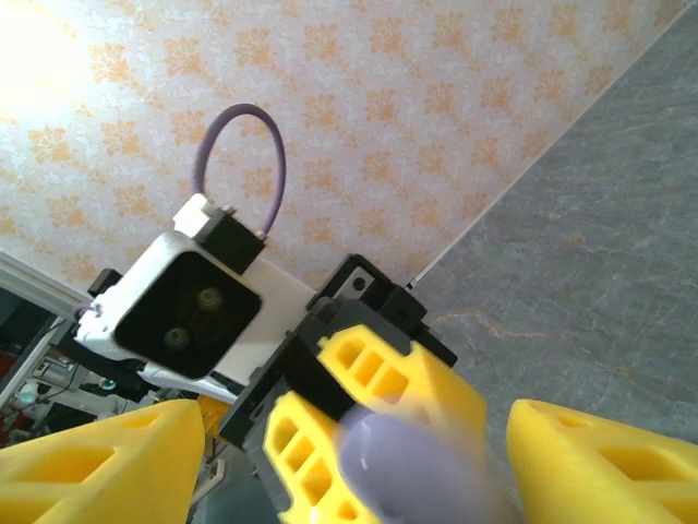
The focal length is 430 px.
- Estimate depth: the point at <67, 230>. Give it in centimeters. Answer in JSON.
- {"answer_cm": 62.8}
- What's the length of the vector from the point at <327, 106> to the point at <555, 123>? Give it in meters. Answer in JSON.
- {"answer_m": 0.391}
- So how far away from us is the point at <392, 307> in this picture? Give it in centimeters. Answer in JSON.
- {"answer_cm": 19.1}
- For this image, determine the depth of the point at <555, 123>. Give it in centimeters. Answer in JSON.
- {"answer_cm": 71.9}
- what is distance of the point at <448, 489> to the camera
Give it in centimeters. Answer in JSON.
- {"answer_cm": 9.4}
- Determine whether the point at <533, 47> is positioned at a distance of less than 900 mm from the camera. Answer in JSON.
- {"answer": true}
